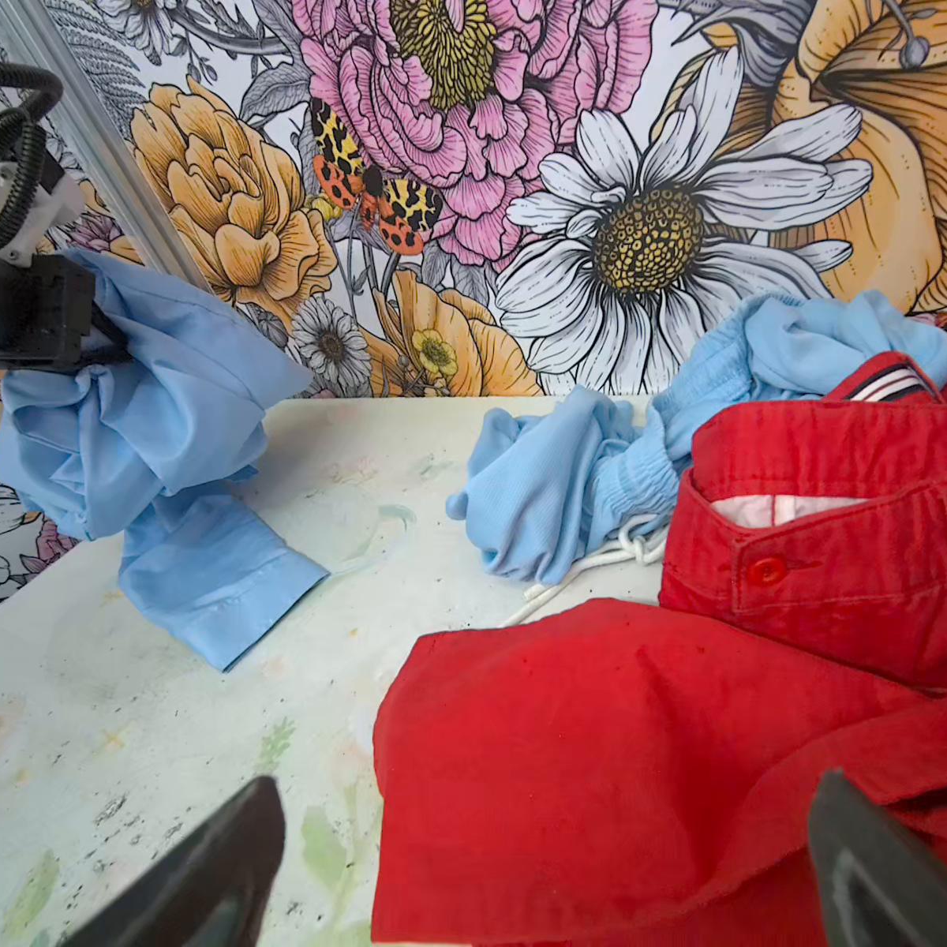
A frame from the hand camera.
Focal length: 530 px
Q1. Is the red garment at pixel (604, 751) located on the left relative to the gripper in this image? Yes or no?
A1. No.

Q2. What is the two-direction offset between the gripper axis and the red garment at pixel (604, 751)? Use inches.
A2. 1.0 inches right, 3.4 inches down.

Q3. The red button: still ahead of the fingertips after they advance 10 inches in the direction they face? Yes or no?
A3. No.

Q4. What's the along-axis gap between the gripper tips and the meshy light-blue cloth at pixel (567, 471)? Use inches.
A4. Roughly 10.4 inches.

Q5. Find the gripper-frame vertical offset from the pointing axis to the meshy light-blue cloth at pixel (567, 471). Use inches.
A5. 2.3 inches down.

